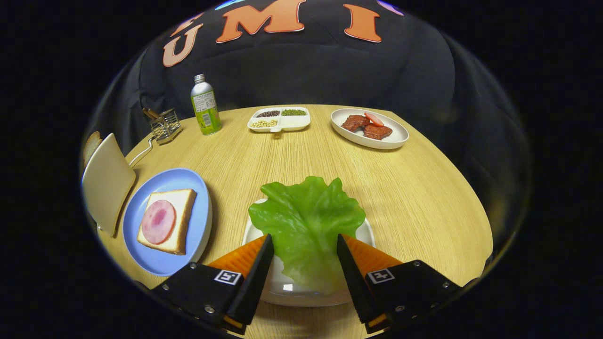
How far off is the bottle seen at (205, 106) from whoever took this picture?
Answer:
29.2 cm
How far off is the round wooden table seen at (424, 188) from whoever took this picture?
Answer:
21.5 cm
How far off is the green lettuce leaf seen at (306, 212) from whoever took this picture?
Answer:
16.3 cm
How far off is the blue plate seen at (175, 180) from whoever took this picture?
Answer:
19.7 cm
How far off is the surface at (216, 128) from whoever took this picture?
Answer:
36.1 cm
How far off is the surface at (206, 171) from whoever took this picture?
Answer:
24.0 cm
